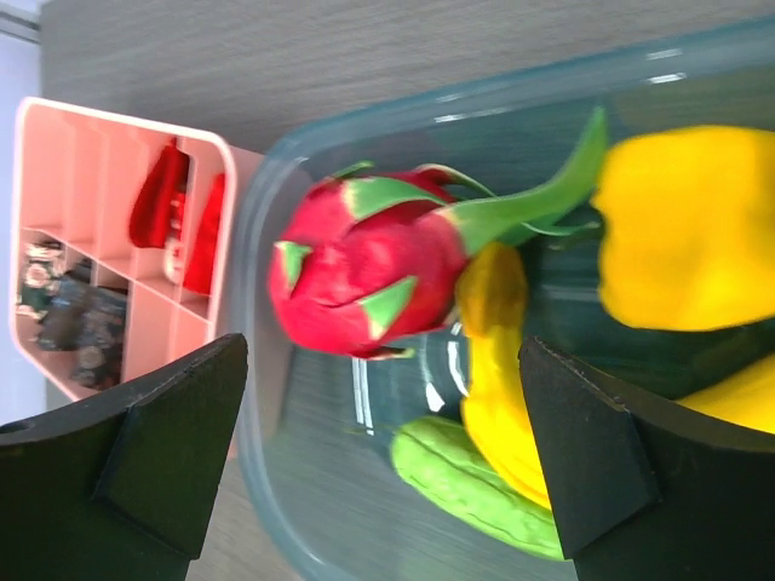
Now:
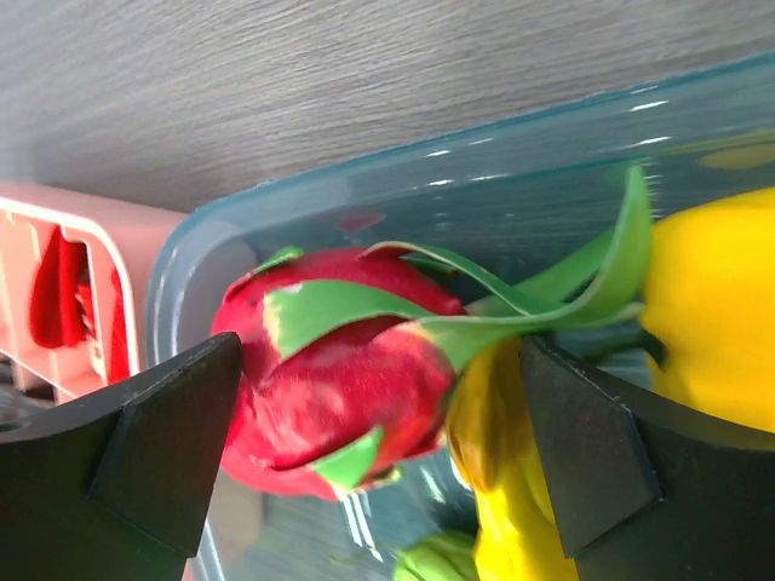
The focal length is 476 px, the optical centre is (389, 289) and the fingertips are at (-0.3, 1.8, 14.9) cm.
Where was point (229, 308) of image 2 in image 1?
[309, 203]
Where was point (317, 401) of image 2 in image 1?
[372, 255]
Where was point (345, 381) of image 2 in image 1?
[393, 245]
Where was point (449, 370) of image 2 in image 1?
[465, 253]
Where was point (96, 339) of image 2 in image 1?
[180, 241]
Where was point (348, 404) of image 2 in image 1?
[392, 260]
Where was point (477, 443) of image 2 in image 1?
[479, 298]
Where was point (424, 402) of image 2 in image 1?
[444, 275]
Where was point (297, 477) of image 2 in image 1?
[346, 312]
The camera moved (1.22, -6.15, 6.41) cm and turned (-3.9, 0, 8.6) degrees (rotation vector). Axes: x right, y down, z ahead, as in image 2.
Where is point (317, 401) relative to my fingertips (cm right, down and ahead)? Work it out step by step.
Same point in image 1: (372, 255)
Lens distortion: small
With the camera's turn undone = (372, 255) rotated by (3.9, 0, -8.6) degrees = (365, 225)
Parallax in y = 225 - 401 = -176 px
Pixels from centre = 225 - 289 = -64 px
Depth = (focal length * move down - pixels from centre * move ahead) / parallax = (476 * (-6.15) - (-64) * 6.41) / (-176) = (-2927.4 - (-410.24)) / (-176) = -2517.16 / (-176) = 14.3 cm
Right of the camera = (x - centre x) * depth / focal length = (317 - 389) * 14.3 / 476 = -2.2 cm
Down from the camera = (y - centre y) * depth / focal length = (401 - 289) * 14.3 / 476 = 3.4 cm
From the fingertips = (right, down, depth) - fingertips = (-2.2, 3.4, 14.3) - (-0.3, 1.8, 14.9) = (-1.9, 1.6, -0.6) cm
Between the fingers? yes
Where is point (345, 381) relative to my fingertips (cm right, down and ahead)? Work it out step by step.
Same point in image 1: (393, 245)
Lens distortion: small
With the camera's turn undone = (393, 245) rotated by (3.9, 0, -8.6) degrees = (384, 212)
Parallax in y = 212 - 381 = -169 px
Pixels from centre = 212 - 289 = -77 px
Depth = (focal length * move down - pixels from centre * move ahead) / parallax = (476 * (-6.15) - (-77) * 6.41) / (-169) = (-2927.4 - (-493.57)) / (-169) = -2433.83 / (-169) = 14.4 cm
Right of the camera = (x - centre x) * depth / focal length = (345 - 389) * 14.4 / 476 = -1.3 cm
Down from the camera = (y - centre y) * depth / focal length = (381 - 289) * 14.4 / 476 = 2.8 cm
From the fingertips = (right, down, depth) - fingertips = (-1.3, 2.8, 14.4) - (-0.3, 1.8, 14.9) = (-1.0, 1.0, -0.5) cm
Between the fingers? yes
